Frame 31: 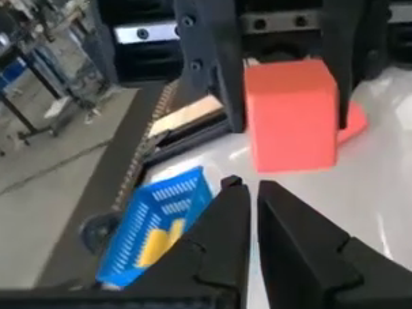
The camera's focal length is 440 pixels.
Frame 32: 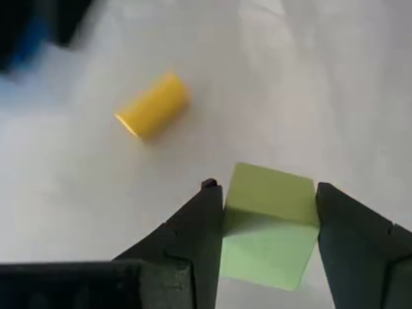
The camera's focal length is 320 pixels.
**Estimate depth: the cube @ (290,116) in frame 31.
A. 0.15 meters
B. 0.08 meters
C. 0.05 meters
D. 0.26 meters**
A

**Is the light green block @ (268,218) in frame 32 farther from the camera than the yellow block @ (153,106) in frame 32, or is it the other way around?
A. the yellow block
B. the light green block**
A

